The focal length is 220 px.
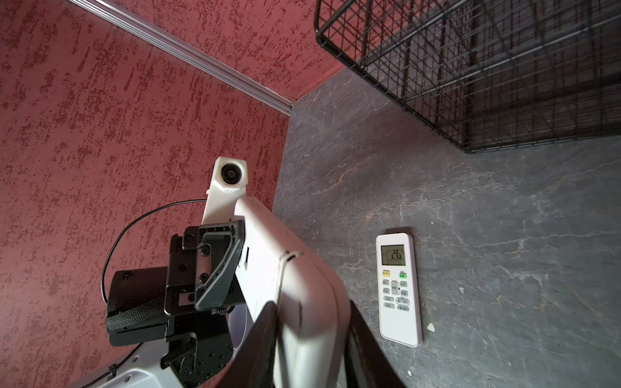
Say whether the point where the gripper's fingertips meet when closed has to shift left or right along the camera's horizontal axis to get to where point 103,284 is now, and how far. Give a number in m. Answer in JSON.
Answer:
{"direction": "left", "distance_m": 0.277}

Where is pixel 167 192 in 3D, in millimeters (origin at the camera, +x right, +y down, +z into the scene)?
(-385, 11, 602)

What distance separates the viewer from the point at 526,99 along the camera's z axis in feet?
0.796

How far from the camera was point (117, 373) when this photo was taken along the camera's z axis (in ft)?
0.826

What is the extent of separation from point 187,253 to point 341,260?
0.288 meters

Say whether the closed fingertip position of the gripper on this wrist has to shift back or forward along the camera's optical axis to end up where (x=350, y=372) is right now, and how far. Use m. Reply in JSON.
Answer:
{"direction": "back", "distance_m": 0.019}

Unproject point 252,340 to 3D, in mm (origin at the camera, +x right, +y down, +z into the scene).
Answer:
(-18, 48, 73)

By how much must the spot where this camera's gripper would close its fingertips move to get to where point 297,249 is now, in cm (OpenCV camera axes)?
(-0.3, -2.4, 0.6)

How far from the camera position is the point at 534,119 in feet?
0.766

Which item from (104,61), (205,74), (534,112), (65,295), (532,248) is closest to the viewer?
(532,248)

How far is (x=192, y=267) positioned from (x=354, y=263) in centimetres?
27.6

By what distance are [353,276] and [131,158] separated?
1.973ft

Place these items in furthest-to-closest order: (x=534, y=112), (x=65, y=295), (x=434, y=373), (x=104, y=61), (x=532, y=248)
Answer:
(x=104, y=61)
(x=65, y=295)
(x=434, y=373)
(x=534, y=112)
(x=532, y=248)

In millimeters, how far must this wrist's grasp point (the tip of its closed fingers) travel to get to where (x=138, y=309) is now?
218

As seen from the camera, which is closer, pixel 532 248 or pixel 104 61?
pixel 532 248

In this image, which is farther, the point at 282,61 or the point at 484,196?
the point at 282,61

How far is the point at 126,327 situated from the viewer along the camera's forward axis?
0.723 ft

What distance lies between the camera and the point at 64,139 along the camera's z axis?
495mm

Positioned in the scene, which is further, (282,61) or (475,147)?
(282,61)

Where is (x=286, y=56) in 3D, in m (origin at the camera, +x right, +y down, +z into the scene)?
(-0.057, -0.341, 0.599)

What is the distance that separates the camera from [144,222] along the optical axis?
1.874ft

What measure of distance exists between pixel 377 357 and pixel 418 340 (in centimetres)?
26.2

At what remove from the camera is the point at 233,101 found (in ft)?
2.359

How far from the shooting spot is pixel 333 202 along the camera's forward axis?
1.550 ft

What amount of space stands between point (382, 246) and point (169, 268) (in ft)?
0.900

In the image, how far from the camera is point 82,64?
518 mm

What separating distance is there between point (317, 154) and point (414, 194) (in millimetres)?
291
